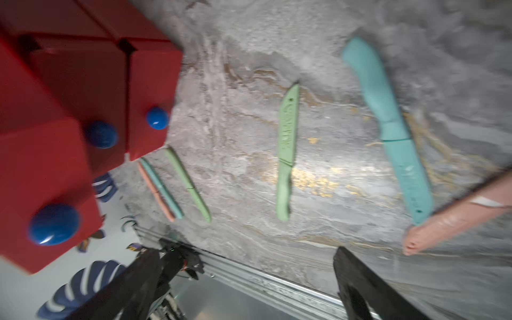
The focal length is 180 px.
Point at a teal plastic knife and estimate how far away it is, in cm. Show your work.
Location: (360, 55)
Edge pixels: (352, 38), (429, 216)
Span in the image = √((429 - 352)² + (216 - 38)²) = 194 px
Actual span ≈ 16.6 cm
Distance = focal length × actual span / span in the image = 180 × 16.6 / 194 = 15.4 cm
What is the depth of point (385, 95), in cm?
14.4
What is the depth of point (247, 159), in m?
0.262
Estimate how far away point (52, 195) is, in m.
0.172
